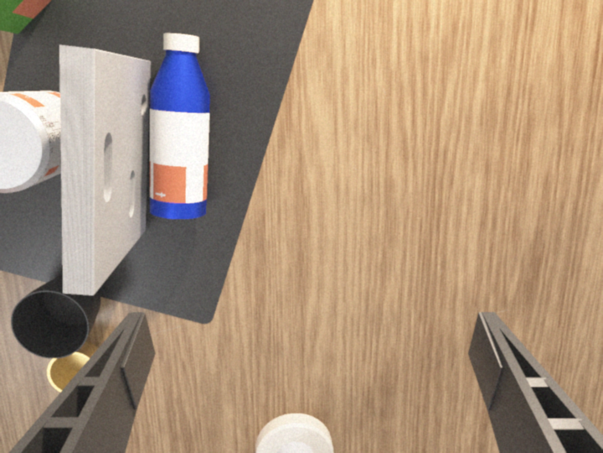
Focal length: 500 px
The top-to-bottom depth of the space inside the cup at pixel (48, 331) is 56 millimetres.
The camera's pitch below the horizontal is 74°.
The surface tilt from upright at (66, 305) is 90°.
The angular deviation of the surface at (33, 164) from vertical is 89°.
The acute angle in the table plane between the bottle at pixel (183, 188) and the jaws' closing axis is 85°.
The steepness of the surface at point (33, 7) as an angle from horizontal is 90°.
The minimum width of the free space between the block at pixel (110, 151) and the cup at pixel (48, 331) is 61 millimetres.
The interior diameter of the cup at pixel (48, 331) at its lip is 67 millimetres.
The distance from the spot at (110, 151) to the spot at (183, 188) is 91 millimetres.
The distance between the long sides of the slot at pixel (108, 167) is 20 millimetres.
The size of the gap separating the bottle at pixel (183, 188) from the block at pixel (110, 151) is 6 millimetres.
